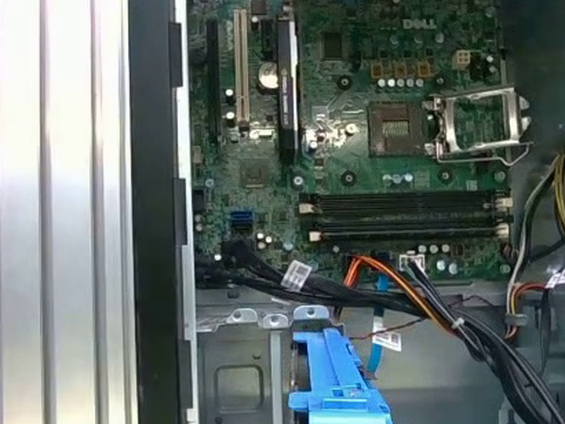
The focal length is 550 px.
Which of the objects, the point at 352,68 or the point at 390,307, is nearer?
the point at 390,307

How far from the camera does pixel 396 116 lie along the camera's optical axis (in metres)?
0.43

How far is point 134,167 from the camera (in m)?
0.26

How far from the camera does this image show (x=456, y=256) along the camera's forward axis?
16.23 inches

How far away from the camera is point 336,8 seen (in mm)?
441

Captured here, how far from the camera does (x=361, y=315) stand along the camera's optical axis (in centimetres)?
36.7

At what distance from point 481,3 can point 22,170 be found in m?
0.38

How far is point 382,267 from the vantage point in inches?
14.57

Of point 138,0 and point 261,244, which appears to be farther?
point 261,244

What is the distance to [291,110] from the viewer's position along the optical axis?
13.98 inches

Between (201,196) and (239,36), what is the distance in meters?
0.12

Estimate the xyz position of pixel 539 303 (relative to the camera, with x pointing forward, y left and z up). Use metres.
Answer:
(0.370, -0.180, -0.064)

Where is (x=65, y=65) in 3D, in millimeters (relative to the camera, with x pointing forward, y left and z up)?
(450, 171, 115)

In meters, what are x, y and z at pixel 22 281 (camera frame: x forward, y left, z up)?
(0.419, 0.198, -0.054)

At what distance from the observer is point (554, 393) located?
404 mm

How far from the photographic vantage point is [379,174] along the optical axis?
42.2cm

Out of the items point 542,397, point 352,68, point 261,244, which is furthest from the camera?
point 352,68

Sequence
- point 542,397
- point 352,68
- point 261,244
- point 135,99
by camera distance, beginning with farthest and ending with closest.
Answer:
1. point 352,68
2. point 261,244
3. point 542,397
4. point 135,99

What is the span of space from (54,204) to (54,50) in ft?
0.41

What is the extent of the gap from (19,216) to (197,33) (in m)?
0.20

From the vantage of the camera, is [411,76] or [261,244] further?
[411,76]

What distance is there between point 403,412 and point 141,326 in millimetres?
253

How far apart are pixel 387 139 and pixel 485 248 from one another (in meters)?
0.11
